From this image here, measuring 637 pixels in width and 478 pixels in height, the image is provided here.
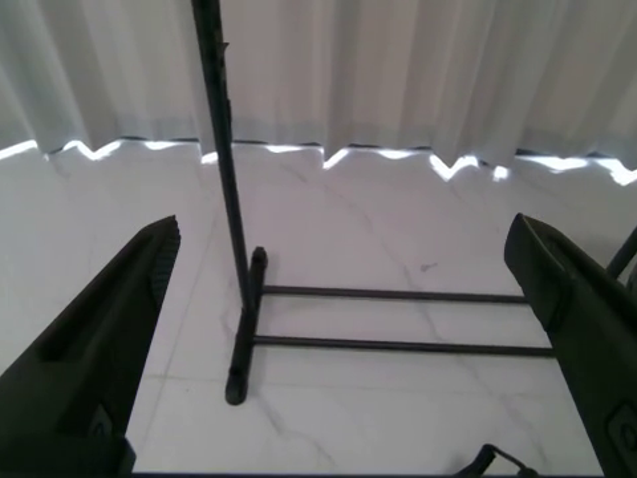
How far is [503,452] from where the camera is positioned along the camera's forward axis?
2.536ft

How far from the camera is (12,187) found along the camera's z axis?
1.296 m

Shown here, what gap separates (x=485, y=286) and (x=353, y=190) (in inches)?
19.12

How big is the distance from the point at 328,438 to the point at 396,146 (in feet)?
3.211

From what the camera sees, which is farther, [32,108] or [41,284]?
[32,108]

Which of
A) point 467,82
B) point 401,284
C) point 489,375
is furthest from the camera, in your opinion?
point 467,82

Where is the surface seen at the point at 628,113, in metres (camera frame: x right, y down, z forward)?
(0.953, -0.386, 1.345)

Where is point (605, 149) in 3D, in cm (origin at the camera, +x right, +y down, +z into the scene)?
(94.6, -29.5, 143.9)

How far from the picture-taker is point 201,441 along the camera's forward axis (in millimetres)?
777

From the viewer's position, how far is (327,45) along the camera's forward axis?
1227 mm

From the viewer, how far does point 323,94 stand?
133.1cm

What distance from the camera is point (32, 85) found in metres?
1.294

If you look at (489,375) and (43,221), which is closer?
(489,375)

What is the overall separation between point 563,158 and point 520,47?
1.562 feet

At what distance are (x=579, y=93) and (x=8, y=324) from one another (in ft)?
5.376

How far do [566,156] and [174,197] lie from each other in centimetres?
126.5

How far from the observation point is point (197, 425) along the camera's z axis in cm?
79.7

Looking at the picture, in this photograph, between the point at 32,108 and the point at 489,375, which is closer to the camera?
the point at 489,375

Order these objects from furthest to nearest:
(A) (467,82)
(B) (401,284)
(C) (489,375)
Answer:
(A) (467,82) > (B) (401,284) > (C) (489,375)

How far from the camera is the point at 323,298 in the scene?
1033 millimetres

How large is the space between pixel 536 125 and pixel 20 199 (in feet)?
5.254

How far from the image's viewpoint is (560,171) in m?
1.453

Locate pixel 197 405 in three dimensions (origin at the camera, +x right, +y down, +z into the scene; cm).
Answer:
(-23.6, 32.3, 82.8)
